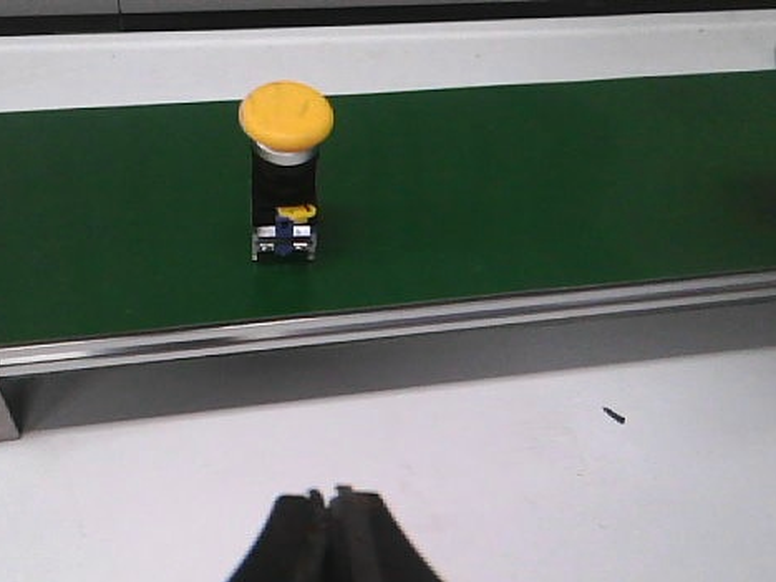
the yellow button measured width: 0.04 m.
the yellow button z distance from camera: 0.32 m.
